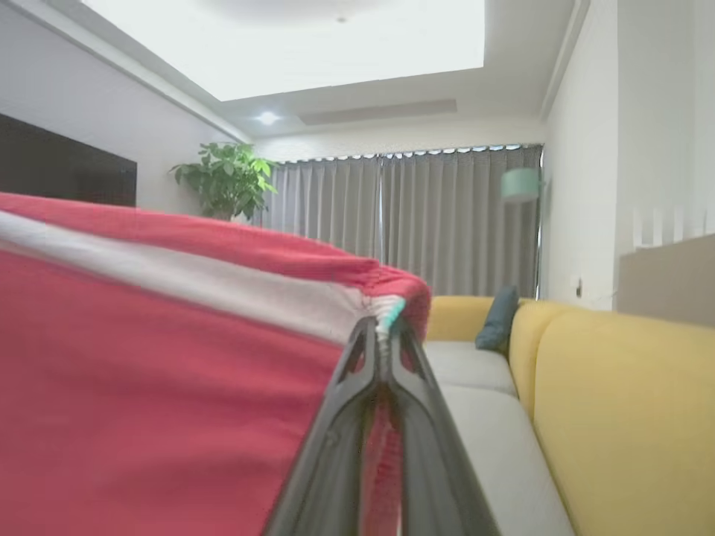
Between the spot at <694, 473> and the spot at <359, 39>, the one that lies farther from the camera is the spot at <359, 39>.
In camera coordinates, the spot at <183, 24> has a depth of 2.60 metres.
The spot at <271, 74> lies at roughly 3.10 metres from the camera.
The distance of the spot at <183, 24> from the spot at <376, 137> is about 1.92 metres.
